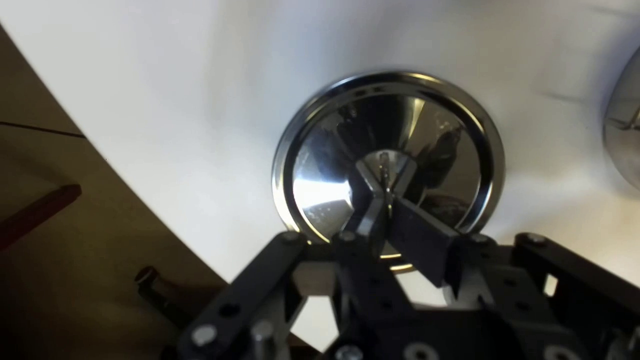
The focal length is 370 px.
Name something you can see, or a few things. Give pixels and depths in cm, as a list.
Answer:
- round disc [320,194]: 16.8 cm

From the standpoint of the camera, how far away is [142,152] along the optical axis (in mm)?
165

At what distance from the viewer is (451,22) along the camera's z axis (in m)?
0.134

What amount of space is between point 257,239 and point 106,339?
5.212ft

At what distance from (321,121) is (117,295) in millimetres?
1442

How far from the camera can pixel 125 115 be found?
0.157 meters

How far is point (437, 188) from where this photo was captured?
0.537 feet

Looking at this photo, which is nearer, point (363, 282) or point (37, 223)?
point (363, 282)

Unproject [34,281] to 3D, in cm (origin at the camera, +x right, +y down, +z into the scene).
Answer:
(-101.5, 35.3, 129.8)

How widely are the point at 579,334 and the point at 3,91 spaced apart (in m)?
1.305

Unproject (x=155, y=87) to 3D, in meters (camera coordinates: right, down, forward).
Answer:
(-0.068, -0.039, 0.150)

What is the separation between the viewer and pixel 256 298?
95 millimetres

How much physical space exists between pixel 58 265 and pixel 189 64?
1.445m

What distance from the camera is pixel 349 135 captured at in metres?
0.155

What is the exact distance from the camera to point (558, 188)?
6.51 inches

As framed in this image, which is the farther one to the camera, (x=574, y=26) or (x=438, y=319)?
(x=574, y=26)

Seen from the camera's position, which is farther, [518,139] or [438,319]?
[518,139]

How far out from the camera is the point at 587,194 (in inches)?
6.53
